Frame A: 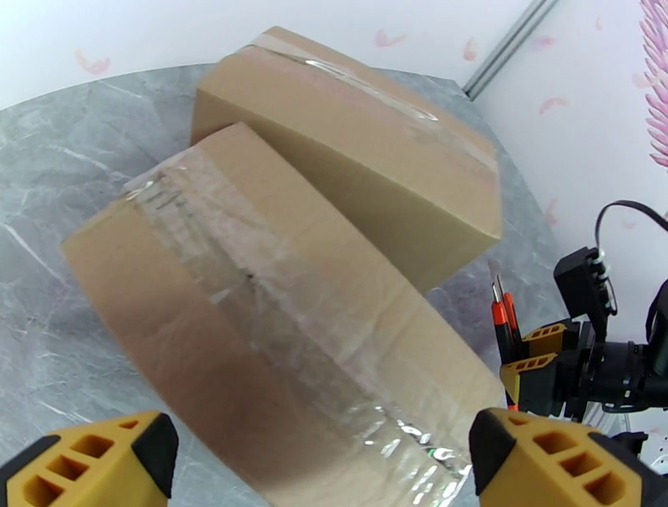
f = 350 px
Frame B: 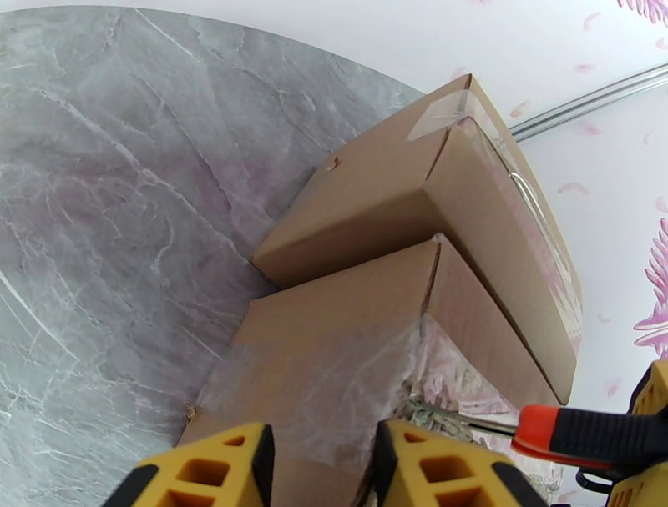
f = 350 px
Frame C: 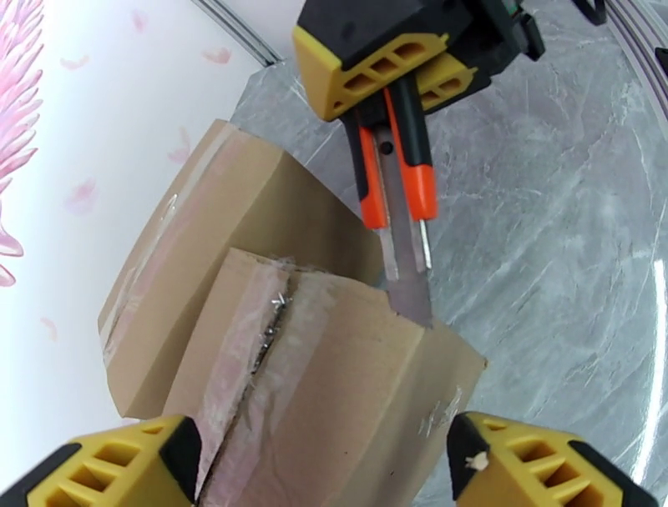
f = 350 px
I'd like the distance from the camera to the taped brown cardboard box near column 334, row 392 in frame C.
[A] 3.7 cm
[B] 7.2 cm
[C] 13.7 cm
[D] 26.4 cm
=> [C]
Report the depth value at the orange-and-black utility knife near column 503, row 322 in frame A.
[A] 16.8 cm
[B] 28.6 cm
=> [B]
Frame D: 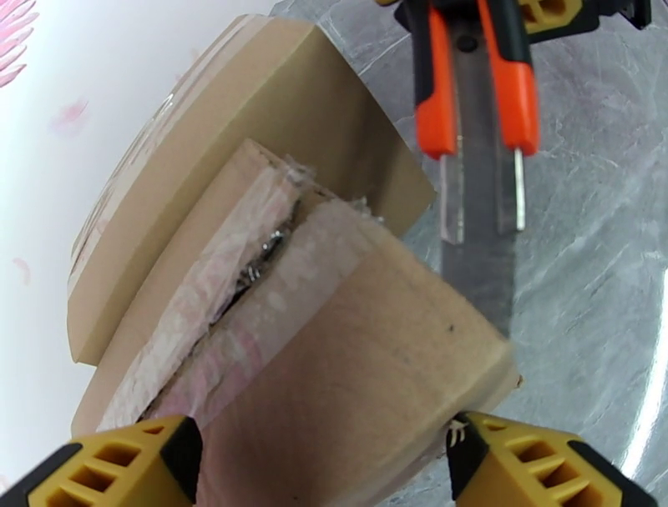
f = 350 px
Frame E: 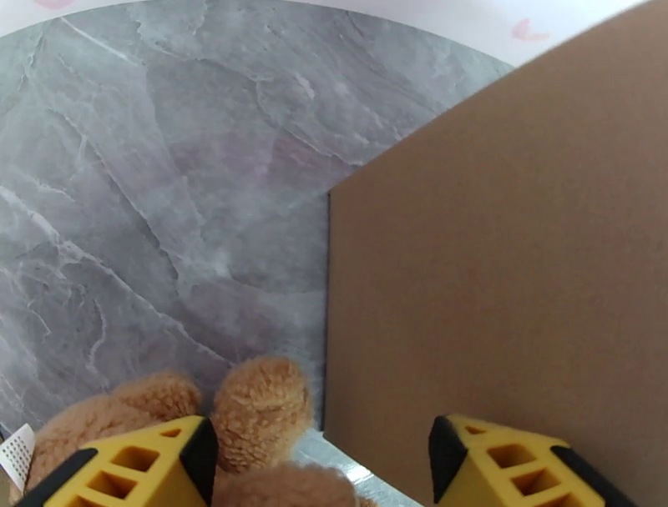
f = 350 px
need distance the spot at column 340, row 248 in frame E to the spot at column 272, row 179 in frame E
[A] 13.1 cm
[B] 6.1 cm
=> [B]
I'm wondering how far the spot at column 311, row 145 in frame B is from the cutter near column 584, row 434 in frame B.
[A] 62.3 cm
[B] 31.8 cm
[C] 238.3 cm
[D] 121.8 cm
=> [B]
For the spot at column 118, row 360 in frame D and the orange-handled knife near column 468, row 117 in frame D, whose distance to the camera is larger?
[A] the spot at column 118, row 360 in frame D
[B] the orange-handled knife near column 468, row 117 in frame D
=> [A]
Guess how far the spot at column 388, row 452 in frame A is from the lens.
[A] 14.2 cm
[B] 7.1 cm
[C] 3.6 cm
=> [A]
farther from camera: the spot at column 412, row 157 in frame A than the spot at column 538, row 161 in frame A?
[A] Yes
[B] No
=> [B]
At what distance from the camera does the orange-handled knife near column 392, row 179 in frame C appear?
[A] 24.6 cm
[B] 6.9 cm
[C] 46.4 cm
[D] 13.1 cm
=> [D]
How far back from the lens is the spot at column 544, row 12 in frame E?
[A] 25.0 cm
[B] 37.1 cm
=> [A]
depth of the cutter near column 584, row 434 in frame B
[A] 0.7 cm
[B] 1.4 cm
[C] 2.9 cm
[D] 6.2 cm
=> [D]
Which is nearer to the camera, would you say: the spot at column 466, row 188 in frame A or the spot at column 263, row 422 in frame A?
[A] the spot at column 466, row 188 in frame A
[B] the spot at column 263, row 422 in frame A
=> [B]
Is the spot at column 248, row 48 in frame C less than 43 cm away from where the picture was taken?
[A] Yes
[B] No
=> [B]
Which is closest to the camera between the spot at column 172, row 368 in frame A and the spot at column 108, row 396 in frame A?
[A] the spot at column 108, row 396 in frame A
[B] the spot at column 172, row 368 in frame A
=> [B]
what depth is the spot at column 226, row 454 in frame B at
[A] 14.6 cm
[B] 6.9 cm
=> [B]
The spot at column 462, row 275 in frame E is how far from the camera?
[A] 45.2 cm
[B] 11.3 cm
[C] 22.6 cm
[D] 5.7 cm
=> [B]
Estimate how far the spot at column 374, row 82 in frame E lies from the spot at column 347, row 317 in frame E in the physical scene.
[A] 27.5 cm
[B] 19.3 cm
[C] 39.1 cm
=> [B]
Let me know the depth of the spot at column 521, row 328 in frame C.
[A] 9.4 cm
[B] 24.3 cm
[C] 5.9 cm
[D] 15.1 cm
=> [B]
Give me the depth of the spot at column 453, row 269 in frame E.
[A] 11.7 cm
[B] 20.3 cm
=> [A]
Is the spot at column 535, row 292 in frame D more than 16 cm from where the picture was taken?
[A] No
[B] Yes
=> [B]
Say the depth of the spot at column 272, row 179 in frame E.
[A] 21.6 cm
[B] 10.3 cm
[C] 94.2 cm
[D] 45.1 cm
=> [A]
